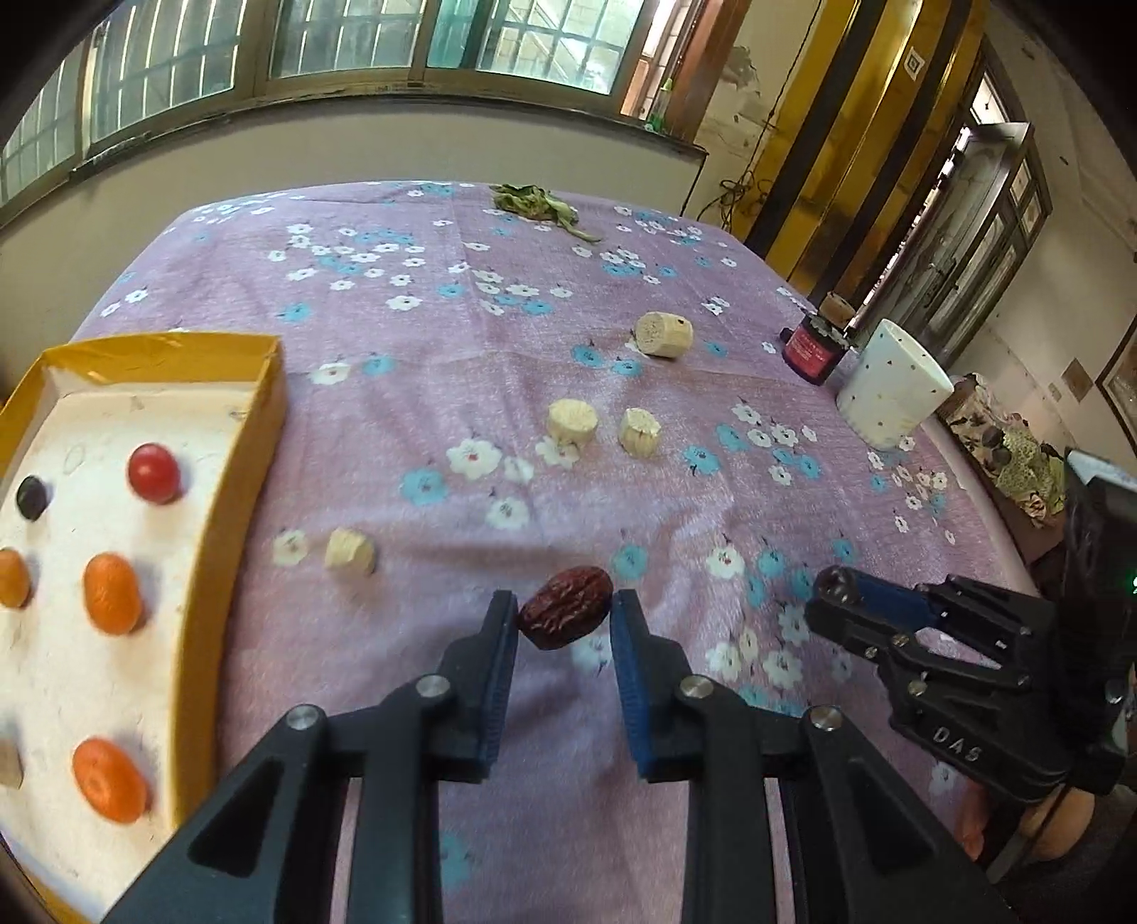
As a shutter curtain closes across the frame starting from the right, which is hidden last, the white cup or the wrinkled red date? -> The wrinkled red date
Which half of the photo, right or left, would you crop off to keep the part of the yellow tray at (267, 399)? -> Right
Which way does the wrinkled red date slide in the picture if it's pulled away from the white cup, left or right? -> Left
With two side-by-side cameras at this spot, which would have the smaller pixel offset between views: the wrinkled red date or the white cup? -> The white cup
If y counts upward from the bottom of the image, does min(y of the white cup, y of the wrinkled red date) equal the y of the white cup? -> No
